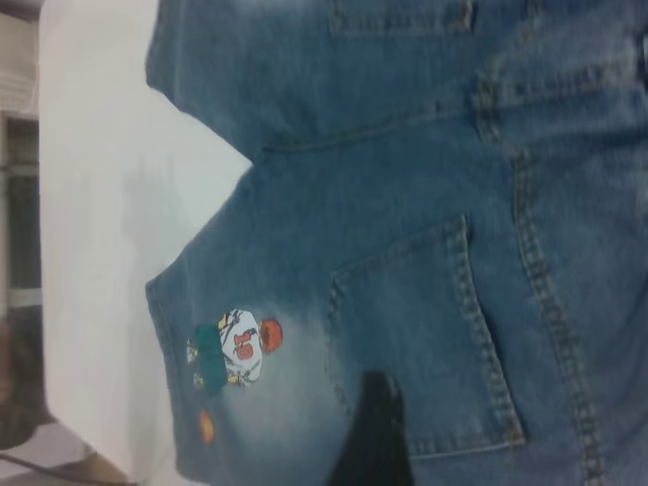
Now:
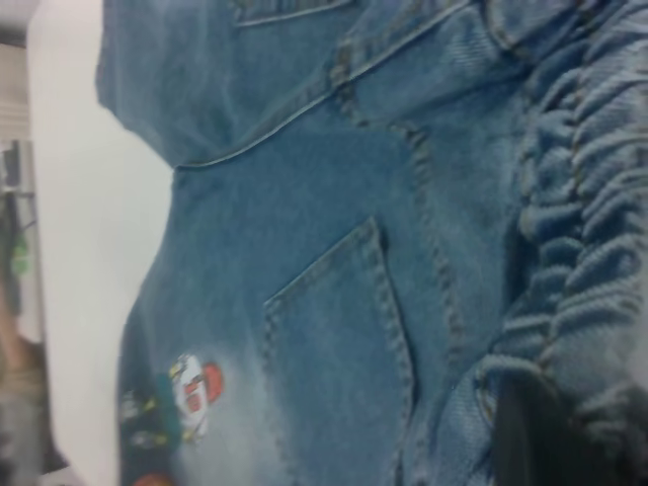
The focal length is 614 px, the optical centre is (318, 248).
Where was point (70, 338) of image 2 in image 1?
[71, 309]
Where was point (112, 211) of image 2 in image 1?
[143, 186]
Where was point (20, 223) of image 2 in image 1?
out of view
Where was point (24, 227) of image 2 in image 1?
out of view
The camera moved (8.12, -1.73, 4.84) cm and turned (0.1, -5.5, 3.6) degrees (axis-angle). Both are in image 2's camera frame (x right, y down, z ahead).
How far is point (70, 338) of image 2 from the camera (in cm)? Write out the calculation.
Match in image 1: (71, 309)
Lens distortion: small
With the camera's turn undone = (71, 309) rotated by (-0.1, 5.5, -3.6) degrees = (141, 321)
Parallax in x = 141 - 70 = 71 px
Pixels from centre = 141 - 318 = -177 px
Depth = (focal length · move right - pixels from centre · move ahead) / parallax = (614 · 8.12 - (-177) · 4.84) / 71 = (4985.68 - (-856.68)) / 71 = 5842.36 / 71 = 82.3 cm
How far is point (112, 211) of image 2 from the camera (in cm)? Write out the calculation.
Match in image 1: (143, 186)
Lens distortion: small
With the camera's turn undone = (143, 186) rotated by (-0.1, 5.5, -3.6) degrees = (202, 197)
Parallax in x = 202 - 112 = 90 px
Pixels from centre = 202 - 318 = -116 px
Depth = (focal length · move right - pixels from centre · move ahead) / parallax = (614 · 8.12 - (-116) · 4.84) / 90 = (4985.68 - (-561.44)) / 90 = 5547.12 / 90 = 61.6 cm
